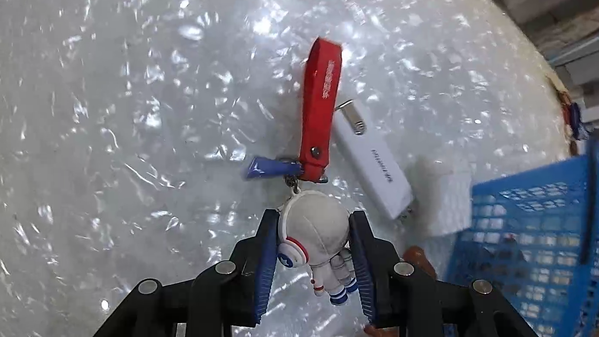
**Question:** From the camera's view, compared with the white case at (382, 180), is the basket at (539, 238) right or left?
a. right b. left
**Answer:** a

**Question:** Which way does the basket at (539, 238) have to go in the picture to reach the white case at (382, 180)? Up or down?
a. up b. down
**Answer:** a

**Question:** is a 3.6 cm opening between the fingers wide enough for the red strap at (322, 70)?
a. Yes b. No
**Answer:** a

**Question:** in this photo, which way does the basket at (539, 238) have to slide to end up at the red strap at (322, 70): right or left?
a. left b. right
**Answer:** a

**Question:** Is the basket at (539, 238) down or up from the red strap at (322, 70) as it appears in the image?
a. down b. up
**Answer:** a

